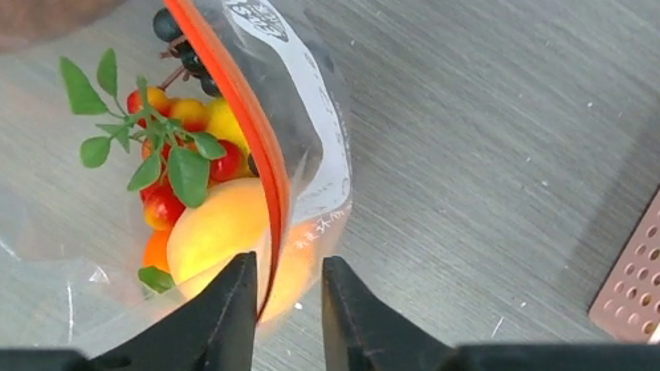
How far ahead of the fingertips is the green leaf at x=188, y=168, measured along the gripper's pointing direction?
Approximately 0.102m
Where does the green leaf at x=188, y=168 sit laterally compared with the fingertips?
Left by 0.052m
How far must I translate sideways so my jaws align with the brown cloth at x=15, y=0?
Left by 0.200m
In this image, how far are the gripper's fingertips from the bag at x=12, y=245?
Approximately 0.328m
